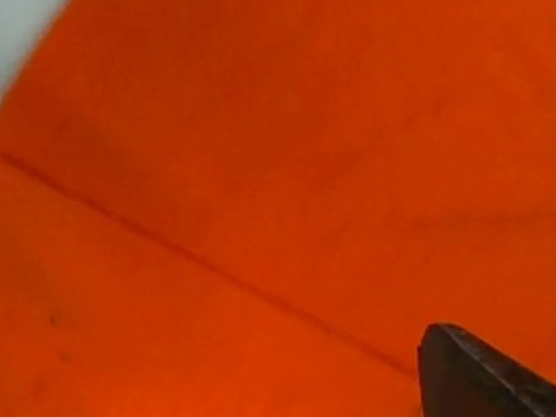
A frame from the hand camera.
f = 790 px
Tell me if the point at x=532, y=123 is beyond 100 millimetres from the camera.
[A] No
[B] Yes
[B]
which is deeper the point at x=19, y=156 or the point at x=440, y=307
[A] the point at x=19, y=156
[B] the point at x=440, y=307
[B]
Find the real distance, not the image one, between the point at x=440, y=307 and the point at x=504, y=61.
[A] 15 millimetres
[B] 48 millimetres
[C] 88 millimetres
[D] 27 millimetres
[C]
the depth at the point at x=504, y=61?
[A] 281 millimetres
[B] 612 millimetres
[A]
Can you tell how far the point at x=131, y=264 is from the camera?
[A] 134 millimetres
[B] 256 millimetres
[B]
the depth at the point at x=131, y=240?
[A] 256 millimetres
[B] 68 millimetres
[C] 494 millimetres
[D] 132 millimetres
[A]
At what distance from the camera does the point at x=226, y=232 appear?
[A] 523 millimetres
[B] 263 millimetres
[B]
